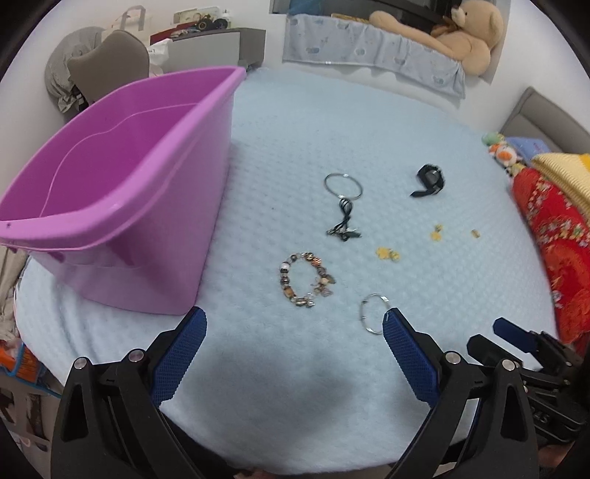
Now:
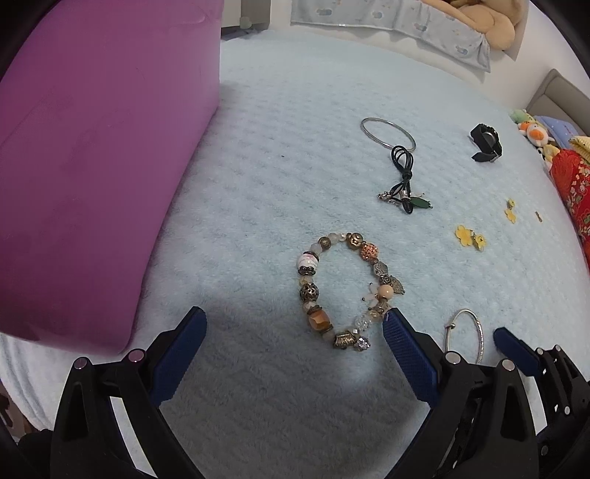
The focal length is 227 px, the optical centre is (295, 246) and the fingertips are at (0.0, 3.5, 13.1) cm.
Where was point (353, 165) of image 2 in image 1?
[314, 213]
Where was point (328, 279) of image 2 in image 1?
[294, 275]
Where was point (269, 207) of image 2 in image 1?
[265, 239]
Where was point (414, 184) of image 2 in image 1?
[352, 222]
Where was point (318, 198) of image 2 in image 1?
[291, 234]
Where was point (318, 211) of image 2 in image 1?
[291, 241]
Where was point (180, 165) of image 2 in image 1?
[214, 213]
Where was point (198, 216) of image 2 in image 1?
[227, 243]
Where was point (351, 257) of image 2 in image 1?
[307, 264]
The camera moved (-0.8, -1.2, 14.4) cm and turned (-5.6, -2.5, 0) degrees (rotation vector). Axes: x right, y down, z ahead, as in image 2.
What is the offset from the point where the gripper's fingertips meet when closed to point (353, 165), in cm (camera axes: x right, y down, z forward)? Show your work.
Match in image 1: (314, 213)
Lens distortion: too large to triangulate
Depth ≈ 18.8 cm
Right of the camera ≈ 5.2 cm
Down from the camera ≈ -7.2 cm
Offset = (right, down, depth) - fingertips = (5.2, -7.2, 18.8) - (0.0, 3.5, 13.1) = (5.2, -10.7, 5.7) cm
Between the fingers? no
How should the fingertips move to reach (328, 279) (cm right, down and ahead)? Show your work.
Match in image 1: (294, 275)
Lens distortion: too large to triangulate
Depth ≈ 13.2 cm
Right of the camera = (x - centre x) · depth / focal length = (328 - 295) · 13.2 / 227 = 1.9 cm
Down from the camera = (y - centre y) · depth / focal length = (279 - 246) · 13.2 / 227 = 1.9 cm
Offset = (right, down, depth) - fingertips = (1.9, 1.9, 13.2) - (0.0, 3.5, 13.1) = (1.9, -1.6, 0.1) cm
Between the fingers? maybe
